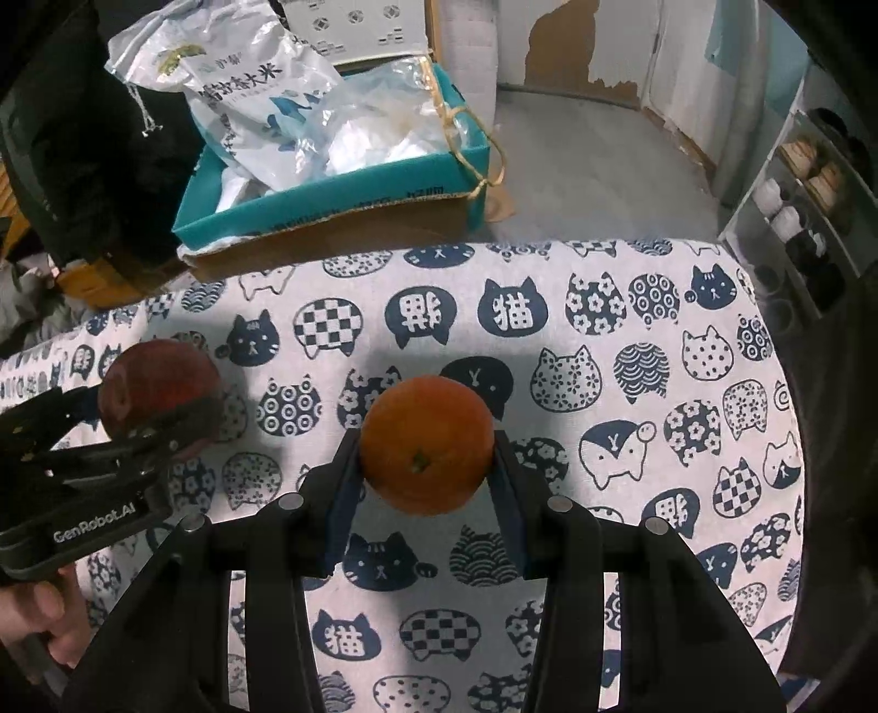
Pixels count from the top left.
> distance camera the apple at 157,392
0.118 m
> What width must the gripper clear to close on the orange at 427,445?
0.041 m
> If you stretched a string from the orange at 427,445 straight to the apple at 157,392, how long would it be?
0.125 m
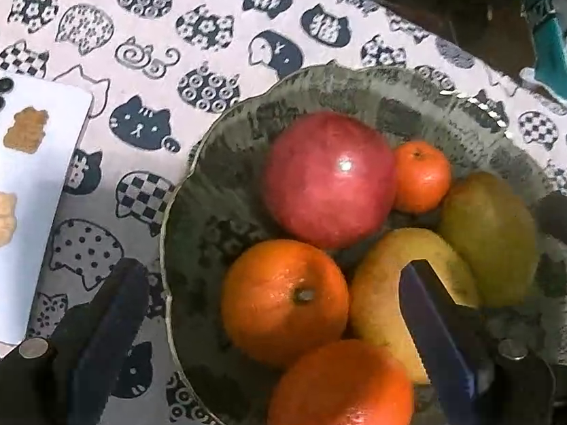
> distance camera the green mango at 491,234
0.199 m
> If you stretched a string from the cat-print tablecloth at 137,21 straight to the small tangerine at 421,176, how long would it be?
0.215 m
